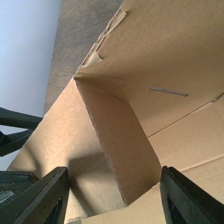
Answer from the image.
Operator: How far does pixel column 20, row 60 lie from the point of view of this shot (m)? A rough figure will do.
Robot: 0.60 meters
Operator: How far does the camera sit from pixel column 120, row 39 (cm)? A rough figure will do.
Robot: 8 centimeters
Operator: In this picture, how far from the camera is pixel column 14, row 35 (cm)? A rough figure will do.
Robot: 58 centimeters
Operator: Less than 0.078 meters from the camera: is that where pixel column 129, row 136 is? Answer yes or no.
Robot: no
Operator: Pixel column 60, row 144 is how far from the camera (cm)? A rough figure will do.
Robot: 10 centimeters
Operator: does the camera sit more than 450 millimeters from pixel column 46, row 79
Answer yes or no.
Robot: yes
